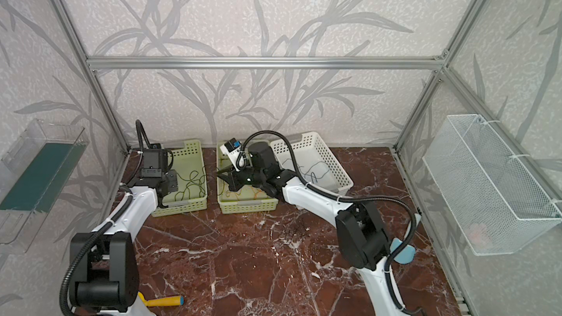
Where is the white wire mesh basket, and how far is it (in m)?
(497, 202), 0.641 m
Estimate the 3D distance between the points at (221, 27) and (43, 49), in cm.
50.8
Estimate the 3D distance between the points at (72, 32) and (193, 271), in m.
0.814
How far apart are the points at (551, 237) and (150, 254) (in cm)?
104.9
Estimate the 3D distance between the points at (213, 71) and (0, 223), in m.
0.736
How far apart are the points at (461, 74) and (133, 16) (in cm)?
104.6
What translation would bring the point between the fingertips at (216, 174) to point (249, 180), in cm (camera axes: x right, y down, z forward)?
10.6, 1.7, -9.4
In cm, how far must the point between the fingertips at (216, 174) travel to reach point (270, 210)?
24.7
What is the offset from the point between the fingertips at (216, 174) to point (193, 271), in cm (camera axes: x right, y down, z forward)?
-6.9, 30.2, -3.2
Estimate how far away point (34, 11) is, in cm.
76.0
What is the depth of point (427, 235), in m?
0.984
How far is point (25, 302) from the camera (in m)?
0.736
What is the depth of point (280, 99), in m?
1.109
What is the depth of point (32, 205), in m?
0.598
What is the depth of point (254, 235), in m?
0.970
